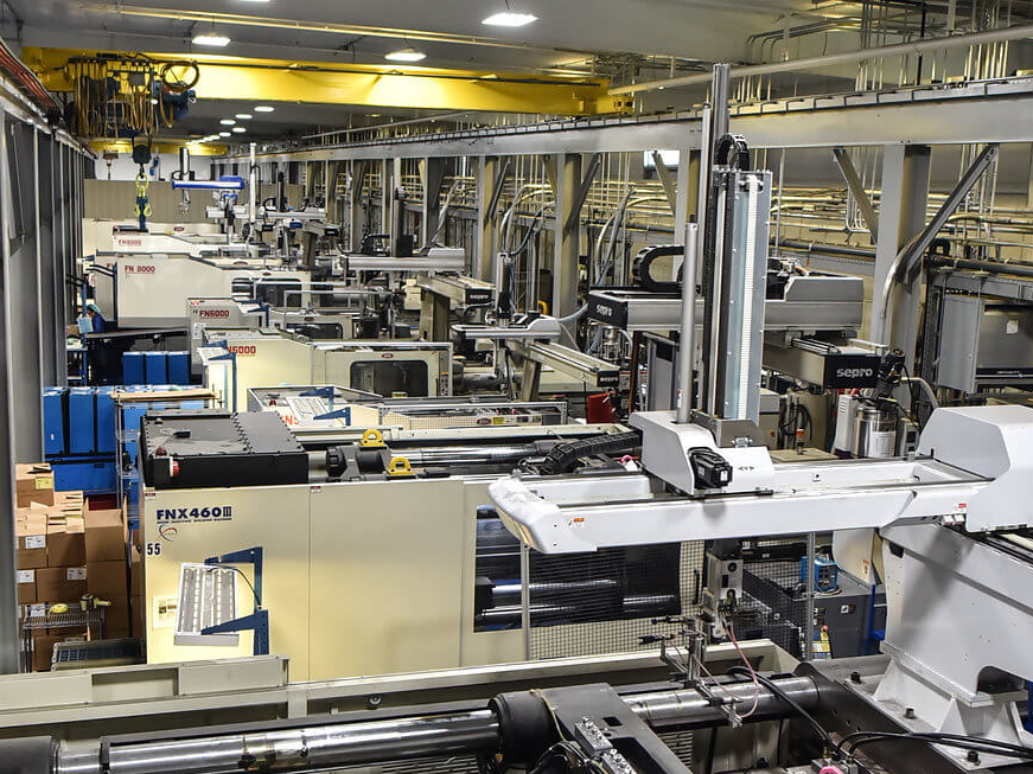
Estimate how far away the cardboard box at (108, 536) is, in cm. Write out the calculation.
Opposite edges: (105, 508), (105, 563)
Real span ≈ 24.0 cm
Span in the image = 563 - 508 = 55 px
Focal length ≈ 1110 px
Distance = focal length * real span / span in the image = 1110 * 24.0 / 55 = 484.4 cm
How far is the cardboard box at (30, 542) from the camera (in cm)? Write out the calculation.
Opposite edges: (29, 508), (30, 569)
Real span ≈ 26.9 cm
Span in the image = sqrt((30 - 29)^2 + (569 - 508)^2) = 61 px
Distance = focal length * real span / span in the image = 1110 * 26.9 / 61 = 489.5 cm
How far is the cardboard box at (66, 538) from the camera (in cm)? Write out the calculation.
Opposite edges: (67, 515), (67, 567)
Real span ≈ 22.7 cm
Span in the image = 567 - 515 = 52 px
Distance = focal length * real span / span in the image = 1110 * 22.7 / 52 = 484.6 cm
